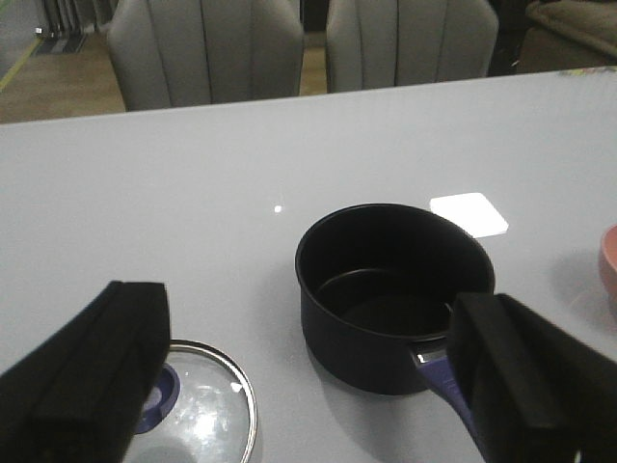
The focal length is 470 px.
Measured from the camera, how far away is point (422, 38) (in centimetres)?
133.1

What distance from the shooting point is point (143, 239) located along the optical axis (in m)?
0.570

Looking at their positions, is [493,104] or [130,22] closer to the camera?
[493,104]

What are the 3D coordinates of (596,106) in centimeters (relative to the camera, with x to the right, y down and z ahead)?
(52.3, -18.8, 86.9)

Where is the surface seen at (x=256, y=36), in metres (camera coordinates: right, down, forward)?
(-0.137, -0.454, 1.242)

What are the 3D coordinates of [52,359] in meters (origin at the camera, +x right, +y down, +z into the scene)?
(-0.043, 0.025, 0.079)

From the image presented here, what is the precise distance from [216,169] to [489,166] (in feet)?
1.329

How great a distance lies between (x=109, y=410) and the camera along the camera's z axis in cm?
7.6

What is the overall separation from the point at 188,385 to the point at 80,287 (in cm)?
18.2

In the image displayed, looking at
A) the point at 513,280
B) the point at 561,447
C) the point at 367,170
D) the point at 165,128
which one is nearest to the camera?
the point at 561,447

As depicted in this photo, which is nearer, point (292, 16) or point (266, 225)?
point (266, 225)

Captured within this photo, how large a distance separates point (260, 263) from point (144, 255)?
5.38 inches

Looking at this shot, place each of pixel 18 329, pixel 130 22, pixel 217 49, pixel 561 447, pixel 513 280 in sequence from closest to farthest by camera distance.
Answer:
pixel 561 447
pixel 18 329
pixel 513 280
pixel 130 22
pixel 217 49

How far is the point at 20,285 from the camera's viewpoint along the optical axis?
1.676ft

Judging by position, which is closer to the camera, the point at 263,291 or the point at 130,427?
the point at 130,427

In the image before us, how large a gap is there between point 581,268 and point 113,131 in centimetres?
70.4

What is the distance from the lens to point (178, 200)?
2.084 feet

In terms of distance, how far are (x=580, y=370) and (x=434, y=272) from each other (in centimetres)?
41.2

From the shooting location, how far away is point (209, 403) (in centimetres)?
40.0

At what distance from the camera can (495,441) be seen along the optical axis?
82mm

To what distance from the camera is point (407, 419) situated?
0.389m

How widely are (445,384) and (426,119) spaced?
595 mm

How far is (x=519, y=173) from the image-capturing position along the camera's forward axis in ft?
2.270
